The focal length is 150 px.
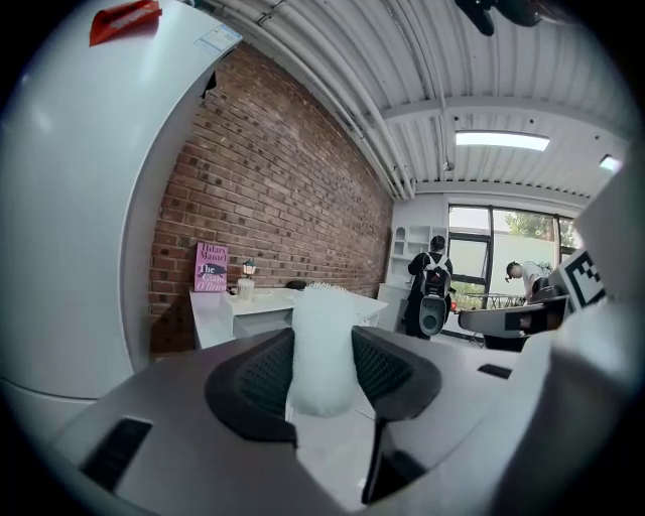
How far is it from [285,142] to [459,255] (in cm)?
352.4

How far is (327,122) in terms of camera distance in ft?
4.132

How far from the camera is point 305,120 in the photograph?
1061 millimetres

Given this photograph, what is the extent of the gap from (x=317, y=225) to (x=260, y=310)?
40.13 inches

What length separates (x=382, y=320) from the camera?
7.647 ft

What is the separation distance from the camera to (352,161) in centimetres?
168.0

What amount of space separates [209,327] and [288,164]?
1104mm

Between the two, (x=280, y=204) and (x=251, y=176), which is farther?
(x=280, y=204)

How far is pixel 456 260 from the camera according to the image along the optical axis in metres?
2.504

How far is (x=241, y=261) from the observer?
33.51 inches

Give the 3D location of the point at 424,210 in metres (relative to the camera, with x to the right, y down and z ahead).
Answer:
(2.161, -0.956, 2.753)

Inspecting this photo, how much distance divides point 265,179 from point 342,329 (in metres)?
1.048

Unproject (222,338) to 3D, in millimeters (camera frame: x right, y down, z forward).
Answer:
(-271, 226, 343)

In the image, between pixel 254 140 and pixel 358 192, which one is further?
pixel 358 192

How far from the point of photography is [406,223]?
2942mm

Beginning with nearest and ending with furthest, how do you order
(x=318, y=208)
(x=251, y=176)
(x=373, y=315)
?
1. (x=251, y=176)
2. (x=373, y=315)
3. (x=318, y=208)

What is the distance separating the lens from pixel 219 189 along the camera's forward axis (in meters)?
0.697

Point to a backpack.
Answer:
(435, 297)
